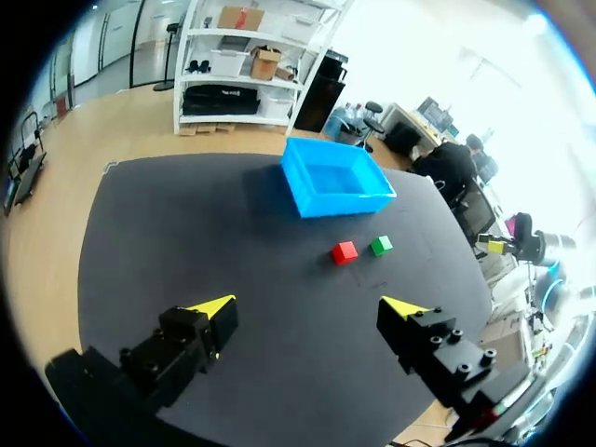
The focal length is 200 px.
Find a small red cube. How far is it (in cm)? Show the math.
Location: (345, 253)
Endpoints: (333, 257), (355, 248)
Size in pixels = sqrt((355 - 333)^2 + (257 - 248)^2) = 24 px
True size ≈ 4.3 cm
Depth = focal length * true size / size in pixels = 200 * 4.3 / 24 = 35.8 cm
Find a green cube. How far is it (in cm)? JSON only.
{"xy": [382, 246], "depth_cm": 37.0}
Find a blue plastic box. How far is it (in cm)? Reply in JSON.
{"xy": [333, 179], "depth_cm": 46.5}
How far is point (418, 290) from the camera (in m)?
0.380
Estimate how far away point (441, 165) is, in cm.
148.1
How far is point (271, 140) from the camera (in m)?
1.680
